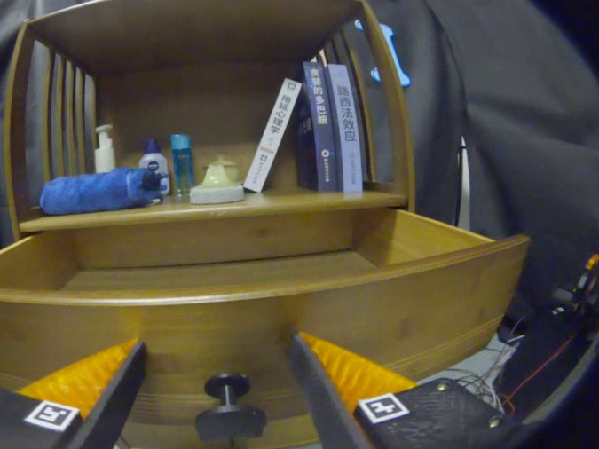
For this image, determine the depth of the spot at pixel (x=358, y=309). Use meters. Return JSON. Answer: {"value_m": 0.157}
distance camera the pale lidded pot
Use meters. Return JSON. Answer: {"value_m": 0.366}
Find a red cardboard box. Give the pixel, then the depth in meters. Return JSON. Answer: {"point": null, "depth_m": null}
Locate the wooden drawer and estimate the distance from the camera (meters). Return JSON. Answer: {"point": [218, 318], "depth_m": 0.132}
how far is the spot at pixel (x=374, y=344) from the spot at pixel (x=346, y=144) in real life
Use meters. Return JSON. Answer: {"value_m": 0.367}
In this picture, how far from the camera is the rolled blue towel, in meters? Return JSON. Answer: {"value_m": 0.314}
